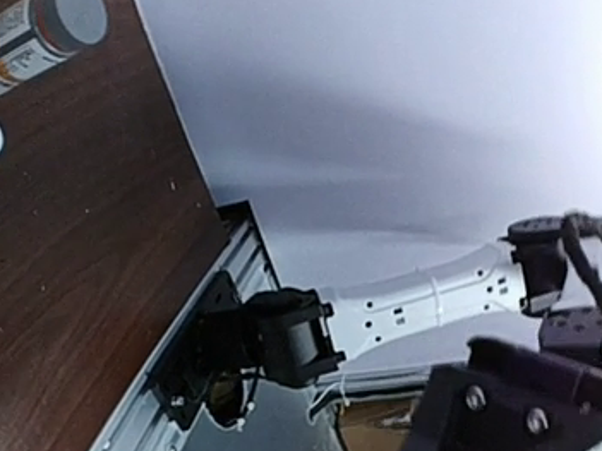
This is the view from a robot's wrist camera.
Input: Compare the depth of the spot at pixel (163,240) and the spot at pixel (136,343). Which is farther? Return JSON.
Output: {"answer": "spot at pixel (163,240)"}
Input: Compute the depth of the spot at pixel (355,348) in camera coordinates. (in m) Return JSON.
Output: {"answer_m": 0.52}
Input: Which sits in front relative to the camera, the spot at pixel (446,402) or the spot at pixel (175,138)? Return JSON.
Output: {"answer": "spot at pixel (446,402)"}
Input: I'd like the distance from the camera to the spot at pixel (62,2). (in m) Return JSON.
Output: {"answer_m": 0.33}
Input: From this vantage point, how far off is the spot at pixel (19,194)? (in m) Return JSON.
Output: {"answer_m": 0.41}
